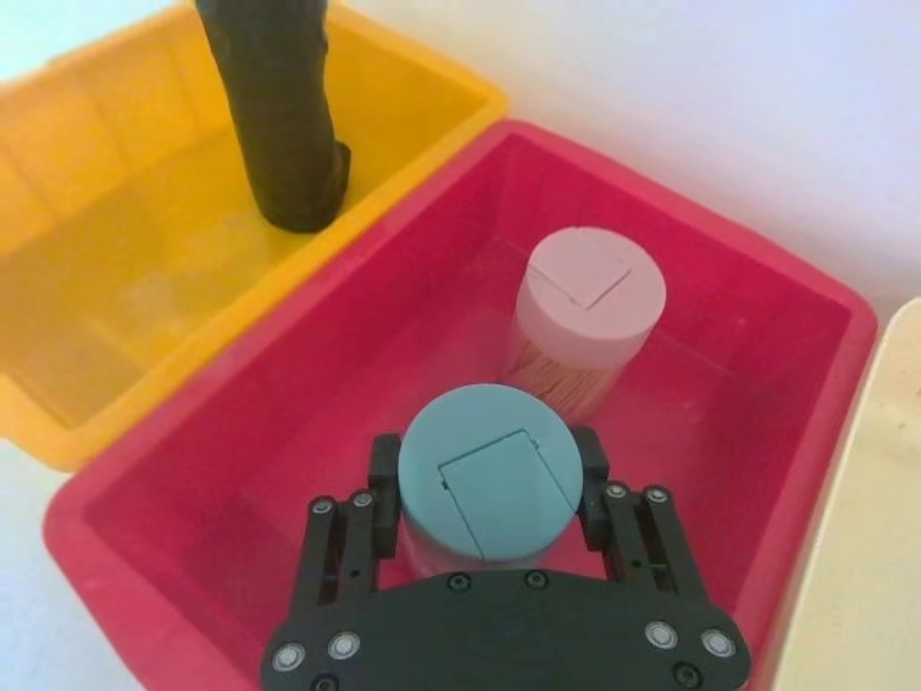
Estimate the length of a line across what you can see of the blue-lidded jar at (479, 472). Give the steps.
Real span ≈ 4.9 cm
Opposite edges: (397, 472), (582, 472)
Apparent span = 582 - 397 = 185 px
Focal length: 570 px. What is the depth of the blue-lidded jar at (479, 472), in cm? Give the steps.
Distance = focal length * real span / apparent span = 570 * 4.9 / 185 = 15.1 cm
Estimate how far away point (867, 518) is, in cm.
24.2
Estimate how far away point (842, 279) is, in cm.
26.6
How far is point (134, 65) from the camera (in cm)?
28.2
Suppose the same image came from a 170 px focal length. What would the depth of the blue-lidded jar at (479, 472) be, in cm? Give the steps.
Distance = focal length * real span / apparent span = 170 * 4.9 / 185 = 4.5 cm
